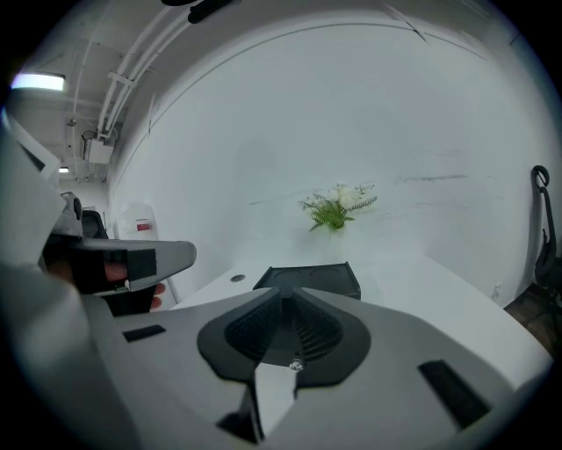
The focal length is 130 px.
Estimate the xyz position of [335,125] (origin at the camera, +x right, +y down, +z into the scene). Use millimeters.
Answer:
(187, -360, 402)

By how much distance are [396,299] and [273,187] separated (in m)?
0.518

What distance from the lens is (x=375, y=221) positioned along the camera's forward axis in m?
0.408

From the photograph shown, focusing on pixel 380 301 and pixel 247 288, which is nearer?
pixel 380 301

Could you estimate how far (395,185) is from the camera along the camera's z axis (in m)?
0.370

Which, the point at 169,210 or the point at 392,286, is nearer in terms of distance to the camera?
the point at 392,286

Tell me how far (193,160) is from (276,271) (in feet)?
2.388

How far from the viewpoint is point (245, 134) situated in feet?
1.666

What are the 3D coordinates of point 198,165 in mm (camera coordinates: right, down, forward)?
(-459, -314, 609)

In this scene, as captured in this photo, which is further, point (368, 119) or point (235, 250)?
point (235, 250)

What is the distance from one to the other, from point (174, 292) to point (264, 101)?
1485mm

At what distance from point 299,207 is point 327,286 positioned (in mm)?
294

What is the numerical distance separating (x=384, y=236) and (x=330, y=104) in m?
0.535

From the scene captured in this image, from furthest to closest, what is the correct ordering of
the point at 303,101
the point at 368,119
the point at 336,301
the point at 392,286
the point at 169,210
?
the point at 169,210
the point at 303,101
the point at 368,119
the point at 392,286
the point at 336,301

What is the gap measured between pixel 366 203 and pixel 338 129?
31.0cm

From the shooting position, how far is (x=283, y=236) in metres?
0.514

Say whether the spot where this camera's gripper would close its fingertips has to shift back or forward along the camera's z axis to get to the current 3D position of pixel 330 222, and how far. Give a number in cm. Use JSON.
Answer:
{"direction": "forward", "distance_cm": 25.3}

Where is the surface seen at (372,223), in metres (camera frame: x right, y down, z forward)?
(0.310, -0.001, 0.412)

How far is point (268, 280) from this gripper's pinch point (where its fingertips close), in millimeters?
238

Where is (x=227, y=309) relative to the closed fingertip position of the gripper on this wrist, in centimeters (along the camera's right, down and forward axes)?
(-2.6, -0.2, -3.9)

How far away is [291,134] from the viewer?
45.2 centimetres

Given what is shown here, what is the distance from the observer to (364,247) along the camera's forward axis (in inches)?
16.89

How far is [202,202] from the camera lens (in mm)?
624

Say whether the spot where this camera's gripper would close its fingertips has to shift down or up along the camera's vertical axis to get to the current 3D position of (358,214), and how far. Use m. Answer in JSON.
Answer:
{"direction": "up", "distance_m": 0.085}

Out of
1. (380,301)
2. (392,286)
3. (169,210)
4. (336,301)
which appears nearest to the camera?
(336,301)

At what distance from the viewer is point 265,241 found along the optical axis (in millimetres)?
540

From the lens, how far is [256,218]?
1.764ft
